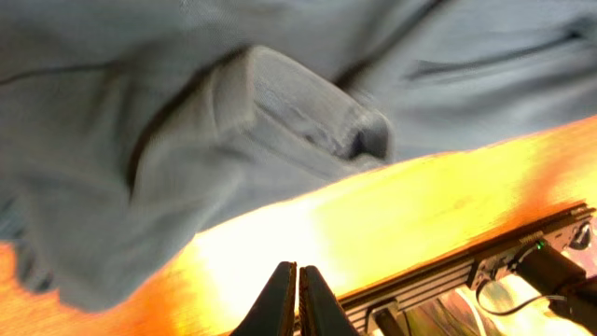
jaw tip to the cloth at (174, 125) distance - 4.1 inches
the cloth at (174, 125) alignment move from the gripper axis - left: 2.5 inches, up: 0.9 inches
